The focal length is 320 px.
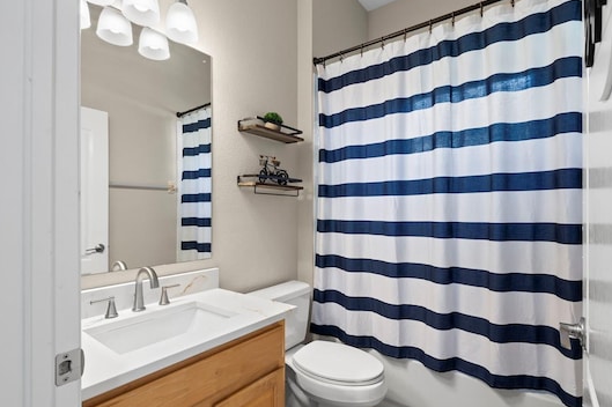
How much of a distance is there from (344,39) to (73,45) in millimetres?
2299

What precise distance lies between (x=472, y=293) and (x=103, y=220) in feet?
5.51

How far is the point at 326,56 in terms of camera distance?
228 centimetres

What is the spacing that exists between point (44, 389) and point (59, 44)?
54cm

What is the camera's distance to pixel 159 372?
89cm

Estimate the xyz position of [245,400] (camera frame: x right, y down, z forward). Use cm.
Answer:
(-21, 71, 112)

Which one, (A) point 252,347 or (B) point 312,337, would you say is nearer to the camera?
(A) point 252,347

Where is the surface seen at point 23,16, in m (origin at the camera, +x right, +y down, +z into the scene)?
(-0.41, -0.27, 0.50)

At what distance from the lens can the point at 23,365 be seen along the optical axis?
1.56 ft

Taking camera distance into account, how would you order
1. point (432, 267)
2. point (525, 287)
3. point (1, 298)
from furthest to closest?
point (432, 267) > point (525, 287) > point (1, 298)

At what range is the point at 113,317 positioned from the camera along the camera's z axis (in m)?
1.21

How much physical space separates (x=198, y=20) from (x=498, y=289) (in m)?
1.92

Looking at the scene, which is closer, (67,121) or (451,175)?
(67,121)

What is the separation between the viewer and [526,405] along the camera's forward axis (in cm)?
140

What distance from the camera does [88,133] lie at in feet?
4.12

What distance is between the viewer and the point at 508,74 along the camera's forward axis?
1.49 m

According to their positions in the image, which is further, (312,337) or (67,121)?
(312,337)

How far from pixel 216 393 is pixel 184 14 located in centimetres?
152

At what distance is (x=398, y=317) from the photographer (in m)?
1.76

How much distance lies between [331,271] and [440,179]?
34.1 inches

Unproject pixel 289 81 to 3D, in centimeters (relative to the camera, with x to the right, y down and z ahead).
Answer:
(-10, -80, 217)

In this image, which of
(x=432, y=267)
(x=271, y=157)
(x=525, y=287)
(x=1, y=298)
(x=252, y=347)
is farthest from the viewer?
(x=271, y=157)

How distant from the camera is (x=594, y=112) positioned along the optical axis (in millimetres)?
606
